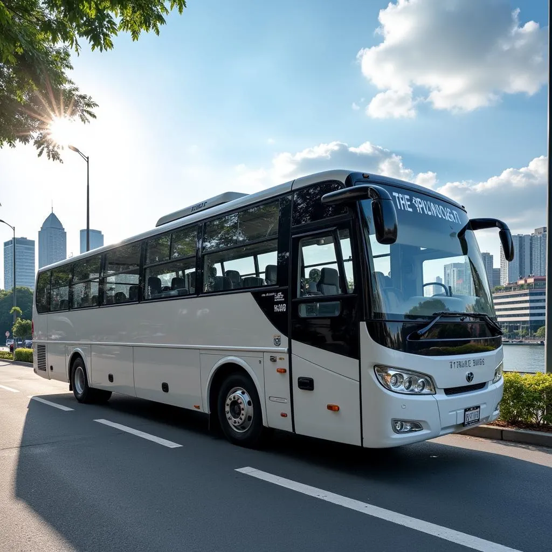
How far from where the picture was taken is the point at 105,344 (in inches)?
418

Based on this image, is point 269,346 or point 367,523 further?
point 269,346

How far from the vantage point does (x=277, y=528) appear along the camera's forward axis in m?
4.23

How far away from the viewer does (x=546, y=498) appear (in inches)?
194

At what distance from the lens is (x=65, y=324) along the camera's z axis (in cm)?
1254

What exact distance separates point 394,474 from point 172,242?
501 centimetres

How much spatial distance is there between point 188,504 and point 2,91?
30.8 feet

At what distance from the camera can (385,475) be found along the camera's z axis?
569 cm

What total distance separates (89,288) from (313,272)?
6.99m

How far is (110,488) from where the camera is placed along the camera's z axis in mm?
5332

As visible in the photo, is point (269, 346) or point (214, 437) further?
point (214, 437)

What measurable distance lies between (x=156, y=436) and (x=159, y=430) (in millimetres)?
499

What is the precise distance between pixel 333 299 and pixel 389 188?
1.42 m

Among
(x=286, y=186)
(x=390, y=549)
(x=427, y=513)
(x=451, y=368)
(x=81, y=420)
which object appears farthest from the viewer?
(x=81, y=420)

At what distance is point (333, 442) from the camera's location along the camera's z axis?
733 cm

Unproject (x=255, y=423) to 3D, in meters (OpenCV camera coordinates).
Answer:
(-0.27, 1.89, 6.78)

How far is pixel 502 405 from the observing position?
25.4 feet

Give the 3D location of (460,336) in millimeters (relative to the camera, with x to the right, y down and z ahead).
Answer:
(2006, 653, 5754)

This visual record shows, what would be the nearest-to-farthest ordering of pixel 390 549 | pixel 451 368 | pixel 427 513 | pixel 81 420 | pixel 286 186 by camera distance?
pixel 390 549 < pixel 427 513 < pixel 451 368 < pixel 286 186 < pixel 81 420

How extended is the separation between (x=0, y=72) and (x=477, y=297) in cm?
988

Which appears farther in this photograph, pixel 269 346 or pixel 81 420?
pixel 81 420

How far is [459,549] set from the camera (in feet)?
12.5

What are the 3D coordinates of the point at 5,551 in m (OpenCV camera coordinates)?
(-2.00, 2.03, 3.90)
